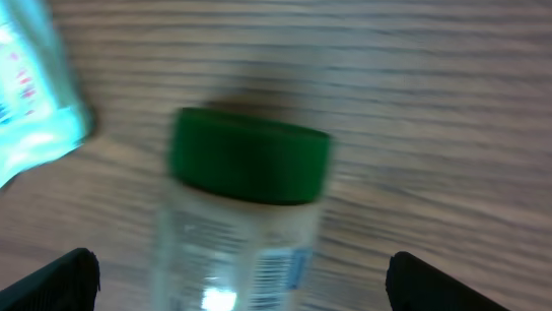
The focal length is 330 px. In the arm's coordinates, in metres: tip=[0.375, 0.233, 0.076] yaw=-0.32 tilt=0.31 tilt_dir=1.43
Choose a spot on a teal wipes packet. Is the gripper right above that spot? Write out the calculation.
Teal wipes packet: at (9, 115)
Where the gripper would land: (254, 194)
Offset right in the picture ≈ -0.113 m
Offset up in the picture ≈ 0.042 m
Picture right, in the arm's axes = (cos(yaw), sin(yaw)) = (cos(-0.32), sin(-0.32)) = (0.949, -0.315)
Picture up, in the arm's axes = (-sin(yaw), cos(yaw)) = (0.315, 0.949)
Move = offset right × picture right + offset up × picture up = -0.113 × (0.949, -0.315) + 0.042 × (0.315, 0.949) = (-0.094, 0.075) m
Target = tip + move = (0.375, 0.233) + (-0.094, 0.075) = (0.281, 0.308) m
Distance to move = √((-0.094)² + 0.075²) = 0.120 m
Lined up (within 0.02 m)? 0.120 ≥ 0.02, so no
